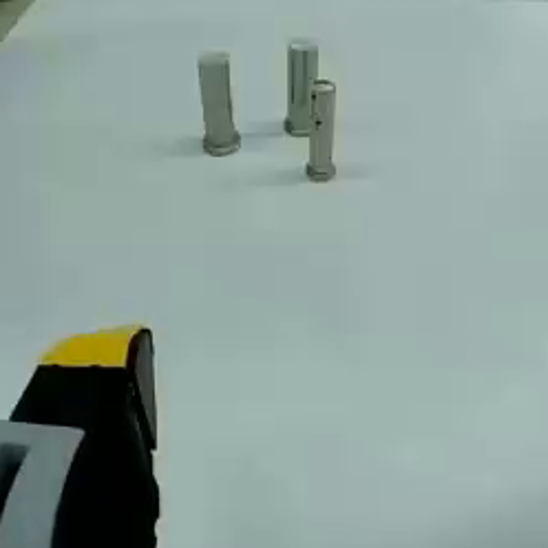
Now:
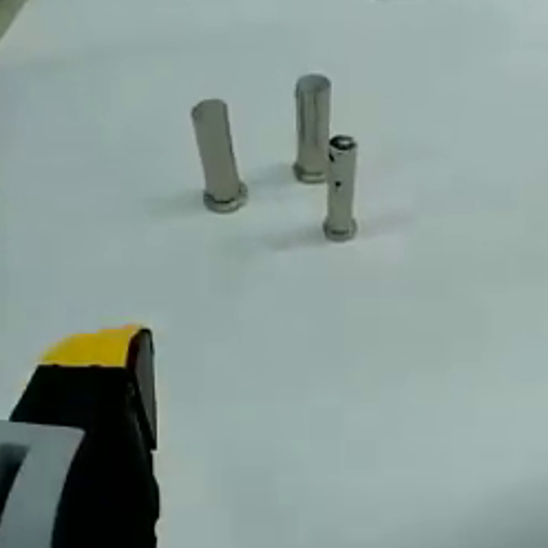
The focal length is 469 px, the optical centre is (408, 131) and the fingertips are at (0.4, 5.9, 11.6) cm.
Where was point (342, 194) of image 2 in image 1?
[322, 135]
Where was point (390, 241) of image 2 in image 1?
[365, 184]
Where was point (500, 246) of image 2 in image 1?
[467, 196]
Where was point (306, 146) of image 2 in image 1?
[295, 104]
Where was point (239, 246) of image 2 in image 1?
[230, 185]
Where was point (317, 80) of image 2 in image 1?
[306, 44]
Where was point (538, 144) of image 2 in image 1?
[510, 119]
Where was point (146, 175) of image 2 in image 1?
[148, 125]
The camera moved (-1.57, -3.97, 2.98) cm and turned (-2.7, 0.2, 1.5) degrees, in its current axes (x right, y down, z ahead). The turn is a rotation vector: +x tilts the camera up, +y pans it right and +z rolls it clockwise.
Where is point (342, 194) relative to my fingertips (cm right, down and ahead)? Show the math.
Match in image 1: (322, 135)
Lens distortion: small
Corrected for the turn = (322, 135) rotated by (2.7, -0.2, -1.5) degrees = (320, 115)
Disparity in y = 115 - 194 = -79 px
Pixels from centre = 115 - 131 = -16 px
Depth = (focal length × move down - pixels from centre × move ahead) / disparity = (469 × (-3.97) - (-16) × 2.98) / (-79) = (-1861.93 - (-47.68)) / (-79) = -1814.25 / (-79) = 23.0 cm
Right of the camera = (x - centre x) × depth / focal length = (342 - 408) × 23.0 / 469 = -3.2 cm
Down from the camera = (y - centre y) × depth / focal length = (194 - 131) × 23.0 / 469 = 3.1 cm
Offset = (right, down, depth) - fingertips = (-3.2, 3.1, 23.0) - (0.4, 5.9, 11.6) = (-3.6, -2.8, 11.4) cm
If I closed now, would that point be between the fingertips? no
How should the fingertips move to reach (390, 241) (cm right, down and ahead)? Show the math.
Match in image 1: (365, 184)
Lens distortion: small
Corrected for the turn = (365, 184) rotated by (2.7, -0.2, -1.5) degrees = (365, 163)
Disparity in y = 163 - 241 = -78 px
Pixels from centre = 163 - 131 = 32 px
Depth = (focal length × move down - pixels from centre × move ahead) / disparity = (469 × (-3.97) - 32 × 2.98) / (-78) = (-1861.93 - 95.36) / (-78) = -1957.29 / (-78) = 25.1 cm
Right of the camera ≈ -1.0 cm
Down from the camera ≈ 6.1 cm
Offset = (right, down, depth) - fingertips = (-1.0, 6.1, 25.1) - (0.4, 5.9, 11.6) = (-1.4, 0.2, 13.5) cm
If I closed now, would that point be between the fingertips? no
